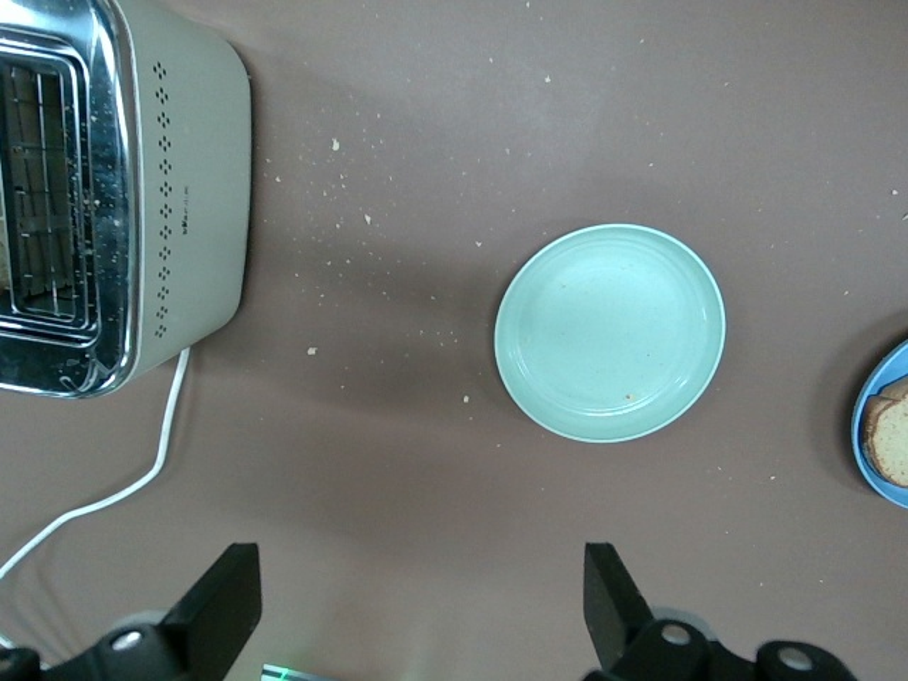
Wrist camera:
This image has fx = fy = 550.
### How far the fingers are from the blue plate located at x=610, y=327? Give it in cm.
36.8

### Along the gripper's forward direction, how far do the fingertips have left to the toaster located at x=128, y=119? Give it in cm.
14.2

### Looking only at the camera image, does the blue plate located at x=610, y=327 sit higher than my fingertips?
yes

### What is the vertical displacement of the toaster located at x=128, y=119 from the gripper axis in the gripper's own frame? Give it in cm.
17.2 up

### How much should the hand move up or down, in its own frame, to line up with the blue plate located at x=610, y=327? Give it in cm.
5.1 up

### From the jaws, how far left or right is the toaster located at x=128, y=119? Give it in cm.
16.7 to the left

